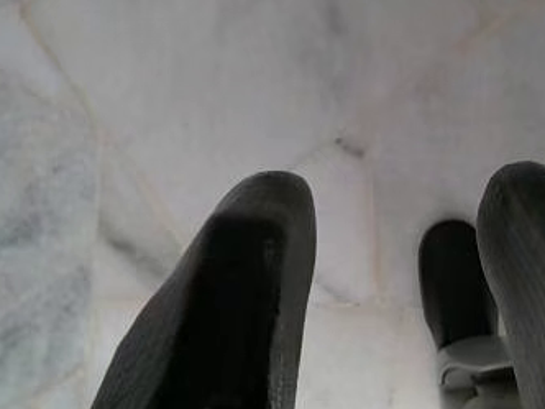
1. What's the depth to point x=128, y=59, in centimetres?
71.9cm
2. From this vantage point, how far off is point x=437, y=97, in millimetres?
654mm
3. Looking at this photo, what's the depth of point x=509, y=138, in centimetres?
64.1cm
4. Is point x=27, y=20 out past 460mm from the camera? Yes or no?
yes
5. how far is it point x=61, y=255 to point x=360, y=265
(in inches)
12.4in
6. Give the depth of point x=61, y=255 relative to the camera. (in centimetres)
74.0cm
